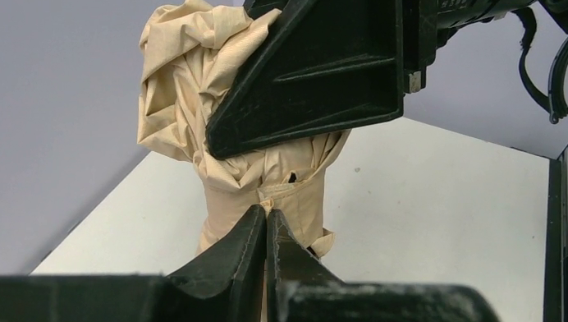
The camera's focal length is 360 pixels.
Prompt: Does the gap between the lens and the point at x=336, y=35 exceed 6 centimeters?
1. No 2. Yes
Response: 2

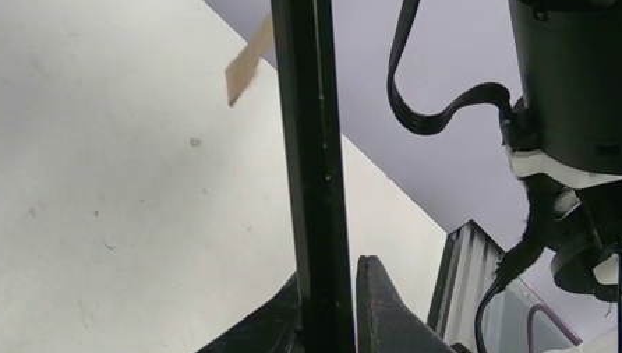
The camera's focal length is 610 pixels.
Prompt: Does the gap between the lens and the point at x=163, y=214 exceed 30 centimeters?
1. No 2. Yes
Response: 2

